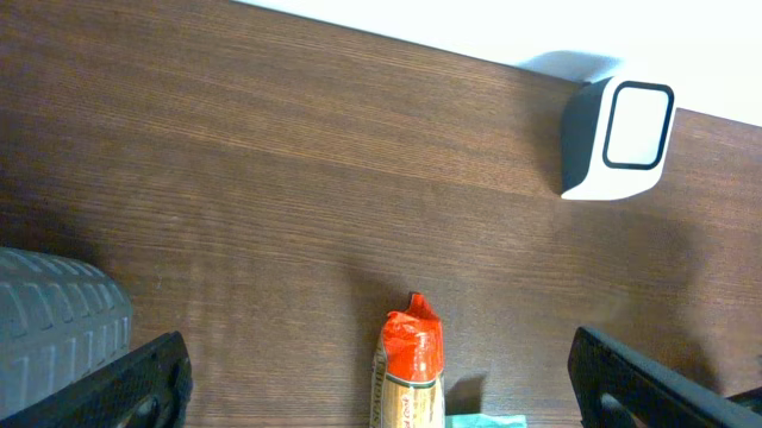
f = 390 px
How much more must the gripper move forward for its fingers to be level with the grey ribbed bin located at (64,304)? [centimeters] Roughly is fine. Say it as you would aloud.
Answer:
eleven centimetres
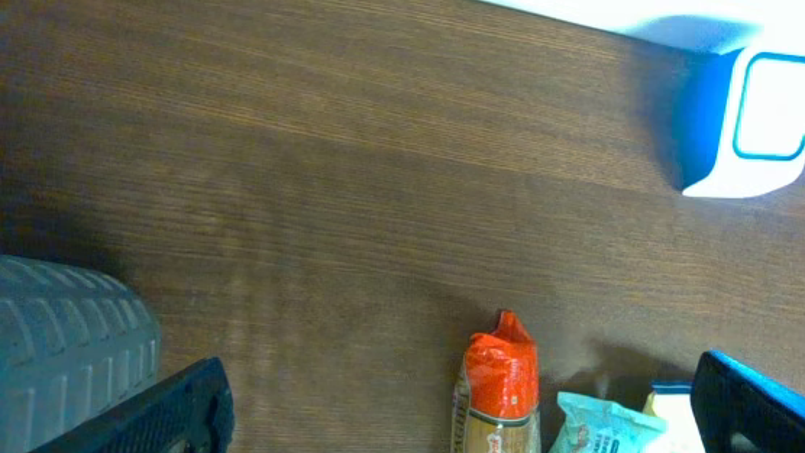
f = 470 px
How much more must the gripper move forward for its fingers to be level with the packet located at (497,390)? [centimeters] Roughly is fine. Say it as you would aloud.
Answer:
seventeen centimetres
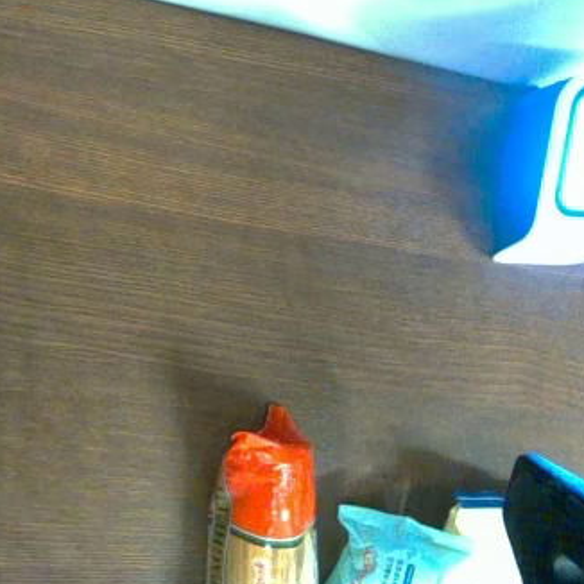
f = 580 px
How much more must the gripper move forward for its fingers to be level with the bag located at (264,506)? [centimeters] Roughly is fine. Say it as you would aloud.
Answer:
seventeen centimetres
